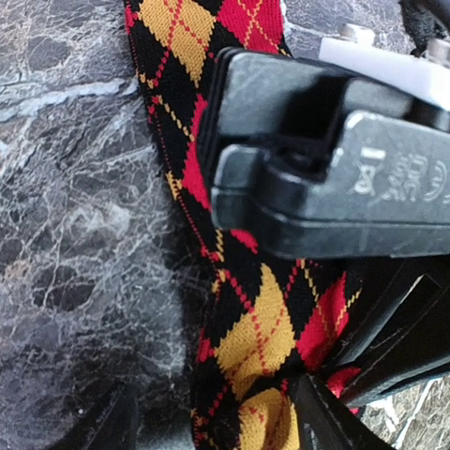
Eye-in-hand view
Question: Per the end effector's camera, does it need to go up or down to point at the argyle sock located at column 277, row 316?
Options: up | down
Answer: up

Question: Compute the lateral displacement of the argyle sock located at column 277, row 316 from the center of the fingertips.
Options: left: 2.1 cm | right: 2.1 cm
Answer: right: 2.1 cm

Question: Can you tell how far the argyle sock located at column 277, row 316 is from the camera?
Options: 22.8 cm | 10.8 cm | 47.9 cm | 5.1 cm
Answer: 10.8 cm

